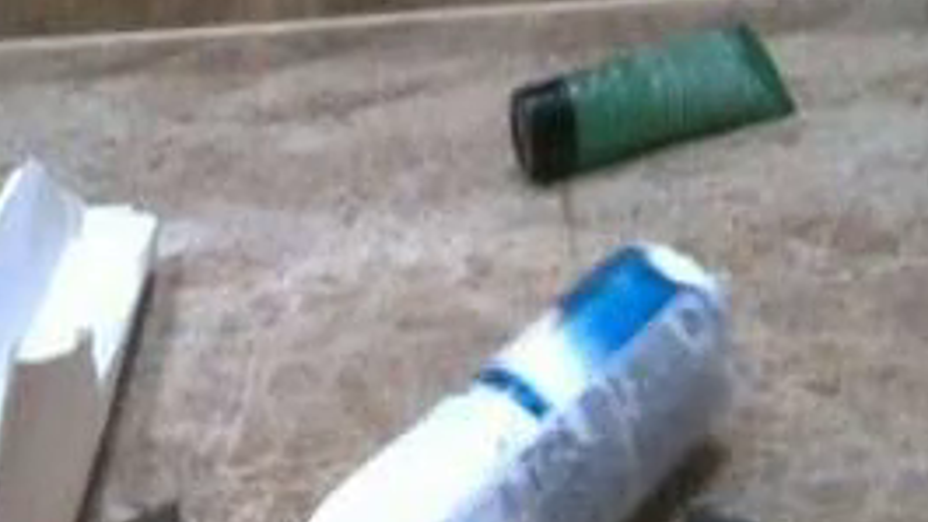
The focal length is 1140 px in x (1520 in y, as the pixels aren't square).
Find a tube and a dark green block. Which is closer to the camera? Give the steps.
Tube: pixel (492, 467), depth ≈ 22.5 cm
Dark green block: pixel (649, 99), depth ≈ 40.0 cm
Comparison: 22.5 < 40.0
Closer: tube
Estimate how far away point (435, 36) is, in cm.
53.4
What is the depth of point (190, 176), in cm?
45.6
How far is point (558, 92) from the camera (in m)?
0.398
